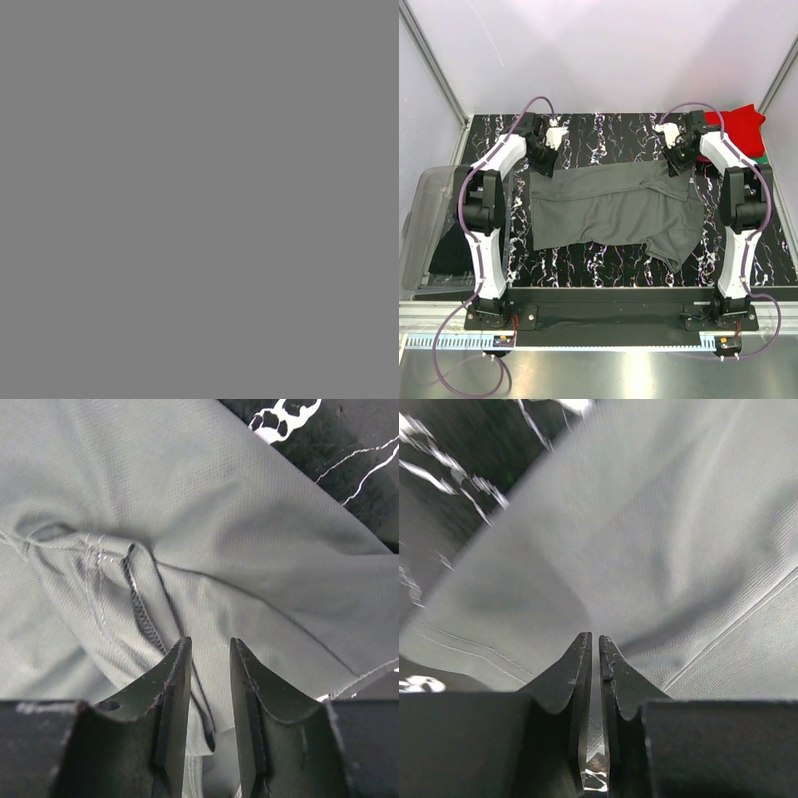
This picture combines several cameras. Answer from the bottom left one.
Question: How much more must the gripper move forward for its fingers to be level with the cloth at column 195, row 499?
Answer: about 60 mm

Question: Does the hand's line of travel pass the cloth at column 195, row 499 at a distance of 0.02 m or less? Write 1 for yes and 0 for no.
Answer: 0

